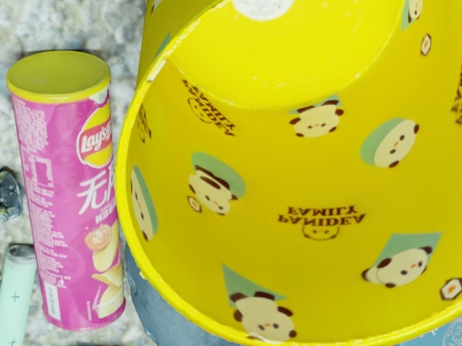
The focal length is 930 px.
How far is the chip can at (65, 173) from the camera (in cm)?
70.6
